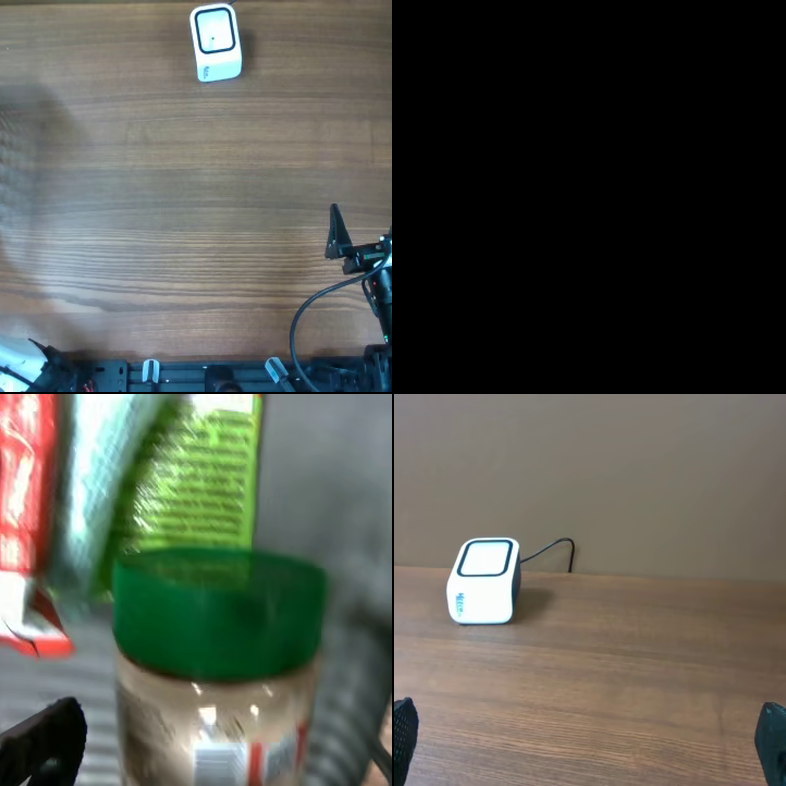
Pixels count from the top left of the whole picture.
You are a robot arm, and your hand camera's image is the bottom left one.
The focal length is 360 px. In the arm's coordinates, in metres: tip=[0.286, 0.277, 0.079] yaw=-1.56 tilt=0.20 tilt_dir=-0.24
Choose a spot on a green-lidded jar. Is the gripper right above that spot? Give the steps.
Green-lidded jar: pixel (218, 616)
Spot straight below the gripper: (242, 716)
Gap right in the image ≈ -0.007 m
Gap up in the image ≈ 0.029 m
Image right, in the arm's axes = (cos(yaw), sin(yaw)) = (cos(-1.56), sin(-1.56)) = (0.011, -1.000)
Image up, in the arm's axes = (-sin(yaw), cos(yaw)) = (1.000, 0.011)
Move = gap right * image right + gap up * image up = -0.007 * (0.011, -1.000) + 0.029 * (1.000, 0.011) = (0.029, 0.007) m
Target = tip + move = (0.286, 0.277) + (0.029, 0.007) = (0.315, 0.284) m
Length of the move = sqrt(0.029^2 + 0.007^2) = 0.030 m
Lined up (within 0.02 m)? 0.030 >= 0.02, so no
